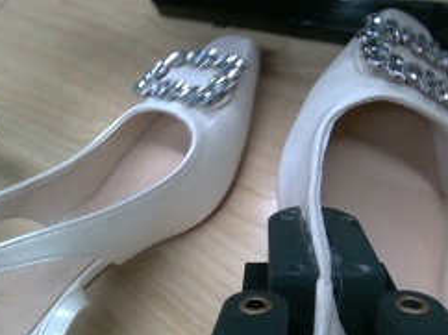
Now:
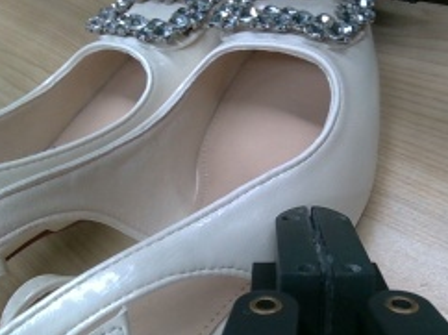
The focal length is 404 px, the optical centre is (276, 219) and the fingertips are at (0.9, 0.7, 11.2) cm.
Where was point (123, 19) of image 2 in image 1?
[166, 85]
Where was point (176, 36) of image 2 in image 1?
[214, 100]
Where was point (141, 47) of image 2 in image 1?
[184, 110]
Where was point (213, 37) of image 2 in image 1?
[242, 98]
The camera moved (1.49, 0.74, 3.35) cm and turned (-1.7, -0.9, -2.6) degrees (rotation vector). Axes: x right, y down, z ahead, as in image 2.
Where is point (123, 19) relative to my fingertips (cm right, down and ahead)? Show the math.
Same point in image 1: (166, 85)
Lens distortion: small
Without the rotation = (166, 85) rotated by (1.7, 0.9, 2.6) degrees = (178, 67)
Disparity in x = 178 - 123 = 55 px
Pixels from centre = 178 - 276 = -98 px
Depth = (focal length * move right - pixels from centre * move ahead) / disparity = (404 * 1.49 - (-98) * 3.35) / 55 = (601.96 - (-328.3)) / 55 = 930.26 / 55 = 16.9 cm
Right of the camera: about -6.5 cm
Down from the camera: about -8.5 cm
Offset = (right, down, depth) - fingertips = (-6.5, -8.5, 16.9) - (0.9, 0.7, 11.2) = (-7.4, -9.2, 5.7) cm
Between the fingers? no
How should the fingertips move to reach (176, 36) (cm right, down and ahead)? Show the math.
Same point in image 1: (214, 100)
Lens distortion: small
Without the rotation = (214, 100) rotated by (1.7, 0.9, 2.6) degrees = (226, 85)
Disparity in x = 226 - 176 = 50 px
Pixels from centre = 226 - 276 = -50 px
Depth = (focal length * move right - pixels from centre * move ahead) / disparity = (404 * 1.49 - (-50) * 3.35) / 50 = (601.96 - (-167.5)) / 50 = 769.46 / 50 = 15.4 cm
Right of the camera = (x - centre x) * depth / focal length = (176 - 276) * 15.4 / 404 = -3.8 cm
Down from the camera = (y - centre y) * depth / focal length = (36 - 219) * 15.4 / 404 = -7.0 cm
Offset = (right, down, depth) - fingertips = (-3.8, -7.0, 15.4) - (0.9, 0.7, 11.2) = (-4.7, -7.7, 4.2) cm
Between the fingers? no
